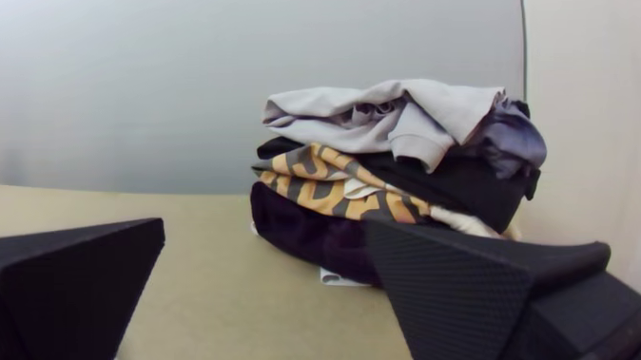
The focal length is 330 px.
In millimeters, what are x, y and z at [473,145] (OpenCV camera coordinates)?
(140, -27, 274)

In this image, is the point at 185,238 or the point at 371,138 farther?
the point at 185,238

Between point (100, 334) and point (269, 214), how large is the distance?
0.33 meters

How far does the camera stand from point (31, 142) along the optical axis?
61.7cm

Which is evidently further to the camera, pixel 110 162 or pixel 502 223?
pixel 110 162

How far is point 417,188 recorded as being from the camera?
29.9 centimetres

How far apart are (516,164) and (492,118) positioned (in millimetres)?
51

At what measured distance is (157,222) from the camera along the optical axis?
93mm

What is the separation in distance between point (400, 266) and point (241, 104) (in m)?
0.60

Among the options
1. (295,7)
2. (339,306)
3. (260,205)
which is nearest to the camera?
(339,306)

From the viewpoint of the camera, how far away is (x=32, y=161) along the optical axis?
2.075ft

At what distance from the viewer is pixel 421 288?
8.0 centimetres

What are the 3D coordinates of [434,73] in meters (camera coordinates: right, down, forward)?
(0.250, -0.219, 0.647)

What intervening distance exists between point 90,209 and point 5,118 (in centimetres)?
54.5

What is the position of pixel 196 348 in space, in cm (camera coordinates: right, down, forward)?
(-9.5, 14.2, 23.0)

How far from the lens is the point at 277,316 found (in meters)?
0.28

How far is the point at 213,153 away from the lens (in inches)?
26.17

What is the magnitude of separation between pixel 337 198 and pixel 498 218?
0.17 m

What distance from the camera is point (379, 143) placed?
321 millimetres

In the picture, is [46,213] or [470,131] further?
[46,213]

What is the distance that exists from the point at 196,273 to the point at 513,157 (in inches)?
13.61

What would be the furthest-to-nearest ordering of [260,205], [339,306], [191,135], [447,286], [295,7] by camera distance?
[191,135] → [295,7] → [260,205] → [339,306] → [447,286]

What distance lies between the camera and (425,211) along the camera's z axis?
297mm
